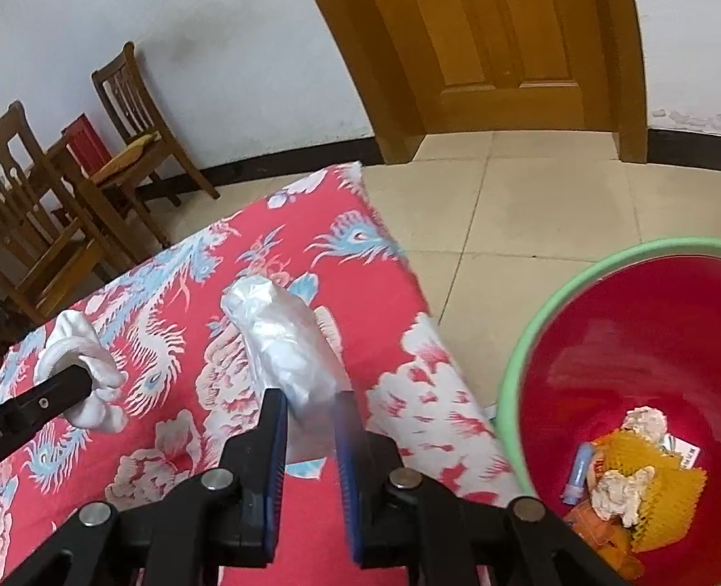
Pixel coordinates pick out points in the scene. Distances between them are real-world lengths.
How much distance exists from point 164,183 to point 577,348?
89.40 inches

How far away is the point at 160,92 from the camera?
1.59 m

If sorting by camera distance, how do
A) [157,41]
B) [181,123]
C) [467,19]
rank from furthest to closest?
[181,123]
[157,41]
[467,19]

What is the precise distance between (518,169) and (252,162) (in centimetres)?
118.9

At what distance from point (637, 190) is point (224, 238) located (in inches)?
46.06

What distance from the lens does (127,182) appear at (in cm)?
144.4

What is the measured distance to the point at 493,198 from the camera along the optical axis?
117.0 cm

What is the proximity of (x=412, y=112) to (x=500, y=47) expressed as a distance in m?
0.45

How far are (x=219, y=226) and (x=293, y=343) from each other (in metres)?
0.34

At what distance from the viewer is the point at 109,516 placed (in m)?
0.06

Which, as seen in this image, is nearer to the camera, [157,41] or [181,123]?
[157,41]

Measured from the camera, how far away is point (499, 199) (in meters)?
1.16

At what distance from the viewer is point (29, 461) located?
26.6 cm

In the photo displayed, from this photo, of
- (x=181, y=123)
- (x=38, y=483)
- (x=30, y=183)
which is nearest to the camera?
(x=38, y=483)

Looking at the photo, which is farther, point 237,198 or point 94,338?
point 237,198

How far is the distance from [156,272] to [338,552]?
0.37 metres

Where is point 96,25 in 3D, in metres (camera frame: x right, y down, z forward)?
(-1.227, -1.330, 1.319)

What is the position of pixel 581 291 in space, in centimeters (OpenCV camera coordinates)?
(16.0, -0.1, 25.8)

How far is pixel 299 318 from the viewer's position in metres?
0.14

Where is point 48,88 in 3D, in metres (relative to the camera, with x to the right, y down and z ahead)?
(-1.931, -1.344, 1.735)

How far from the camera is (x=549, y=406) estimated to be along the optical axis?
29.8 centimetres

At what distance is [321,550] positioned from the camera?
0.539ft
